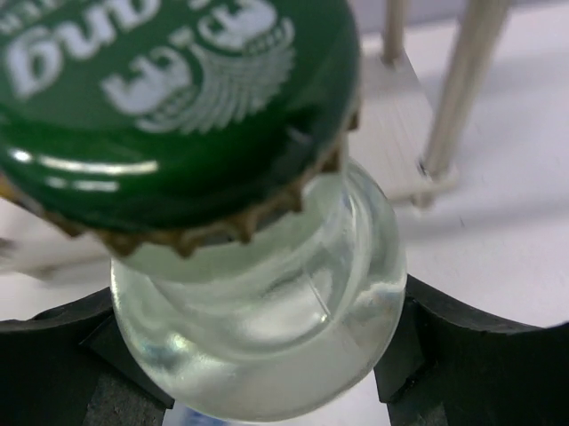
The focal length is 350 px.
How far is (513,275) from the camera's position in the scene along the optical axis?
13.23 inches

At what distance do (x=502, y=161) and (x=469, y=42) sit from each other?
22.7 centimetres

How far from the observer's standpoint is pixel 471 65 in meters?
0.23

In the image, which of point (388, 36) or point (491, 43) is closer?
point (491, 43)

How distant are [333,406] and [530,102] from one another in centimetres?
50.7

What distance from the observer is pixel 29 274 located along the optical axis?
1.348 feet

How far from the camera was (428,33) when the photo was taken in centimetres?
51.0

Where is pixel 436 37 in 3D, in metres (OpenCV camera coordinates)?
(0.211, -0.252, 0.503)

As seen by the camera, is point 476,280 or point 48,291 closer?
point 476,280

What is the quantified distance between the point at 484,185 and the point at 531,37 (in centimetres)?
24.8

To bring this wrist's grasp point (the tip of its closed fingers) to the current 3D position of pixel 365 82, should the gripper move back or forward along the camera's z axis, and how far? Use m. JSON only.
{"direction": "forward", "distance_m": 0.239}

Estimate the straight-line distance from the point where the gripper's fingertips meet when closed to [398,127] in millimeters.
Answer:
254

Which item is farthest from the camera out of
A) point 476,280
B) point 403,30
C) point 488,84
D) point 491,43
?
point 488,84

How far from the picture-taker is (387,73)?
0.39m

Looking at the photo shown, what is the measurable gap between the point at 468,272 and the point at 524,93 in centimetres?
25.1

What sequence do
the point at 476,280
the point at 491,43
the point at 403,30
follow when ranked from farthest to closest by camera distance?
the point at 403,30
the point at 476,280
the point at 491,43

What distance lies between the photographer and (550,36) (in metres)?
0.46

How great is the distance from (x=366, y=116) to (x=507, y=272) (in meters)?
0.21

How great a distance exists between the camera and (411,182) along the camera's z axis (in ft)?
1.07

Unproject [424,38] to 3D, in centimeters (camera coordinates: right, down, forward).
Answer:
(19.4, -25.3, 50.6)

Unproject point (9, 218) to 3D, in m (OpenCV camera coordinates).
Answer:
(-0.307, 0.008, 0.376)

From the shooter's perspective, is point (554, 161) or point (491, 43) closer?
point (491, 43)

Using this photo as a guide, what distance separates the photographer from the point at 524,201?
368mm

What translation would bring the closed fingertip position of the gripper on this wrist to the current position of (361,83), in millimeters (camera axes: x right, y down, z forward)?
(83, -161, 239)

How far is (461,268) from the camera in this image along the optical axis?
346 mm

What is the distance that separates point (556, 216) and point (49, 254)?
0.52 m

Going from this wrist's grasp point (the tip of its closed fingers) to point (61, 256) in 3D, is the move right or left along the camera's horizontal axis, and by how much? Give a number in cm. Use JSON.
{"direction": "left", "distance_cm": 23.0}
